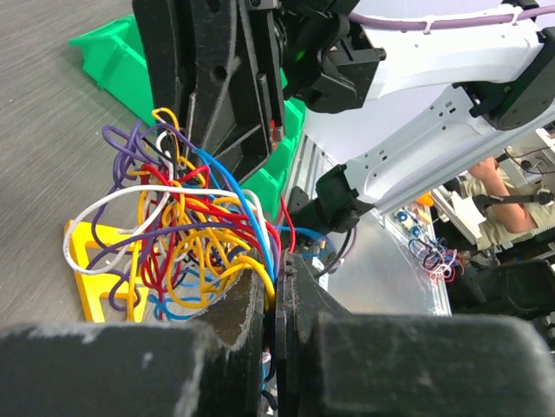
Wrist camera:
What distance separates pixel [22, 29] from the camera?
Approximately 0.468 metres.
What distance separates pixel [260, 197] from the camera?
Approximately 0.567 metres.
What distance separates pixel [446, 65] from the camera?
Approximately 0.354 metres.
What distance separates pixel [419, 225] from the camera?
Approximately 1.061 metres.
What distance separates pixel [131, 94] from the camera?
Approximately 0.504 metres.
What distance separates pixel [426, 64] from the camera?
Approximately 0.346 metres.
